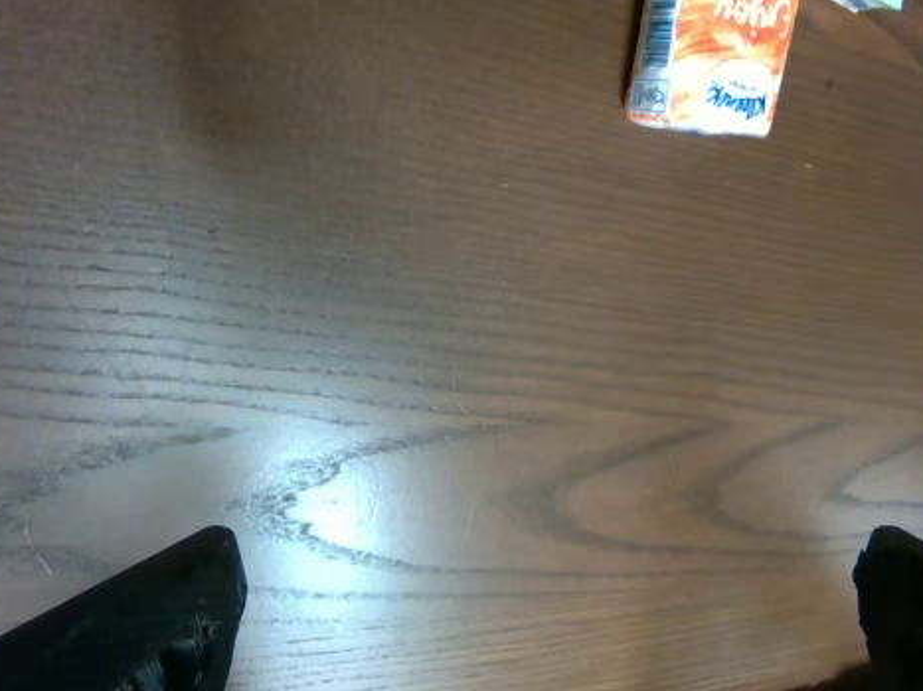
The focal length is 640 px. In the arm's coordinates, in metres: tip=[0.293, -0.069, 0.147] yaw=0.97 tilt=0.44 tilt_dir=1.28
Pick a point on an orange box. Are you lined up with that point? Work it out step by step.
Orange box: pixel (718, 22)
Where the gripper would land: (361, 298)
Offset right in the image ≈ 0.121 m
Offset up in the image ≈ 0.096 m
Image right, in the arm's axes = (cos(yaw), sin(yaw)) = (cos(0.97), sin(0.97)) = (0.565, 0.825)
Image up, in the arm's axes = (-sin(yaw), cos(yaw)) = (-0.825, 0.565)
Move = offset right × image right + offset up × image up = 0.121 × (0.565, 0.825) + 0.096 × (-0.825, 0.565) = (-0.011, 0.154) m
New position = tip + move = (0.293, -0.069) + (-0.011, 0.154) = (0.282, 0.085) m
Distance to move = √((-0.011)² + 0.154²) = 0.154 m
Lined up (within 0.02 m)? 0.154 ≥ 0.02, so no
